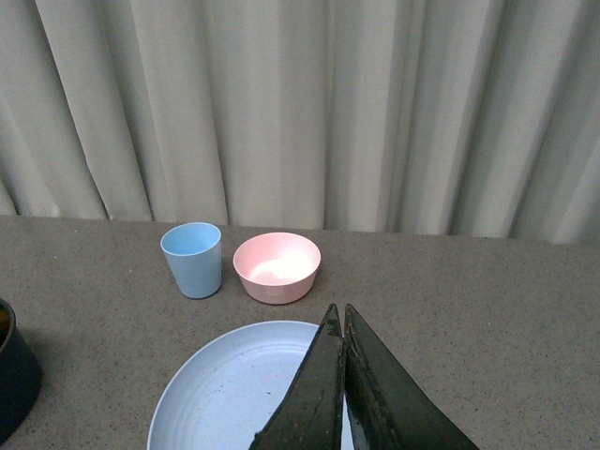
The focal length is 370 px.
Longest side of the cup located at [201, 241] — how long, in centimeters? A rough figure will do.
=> around 10 centimeters
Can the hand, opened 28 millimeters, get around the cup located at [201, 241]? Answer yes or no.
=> No.
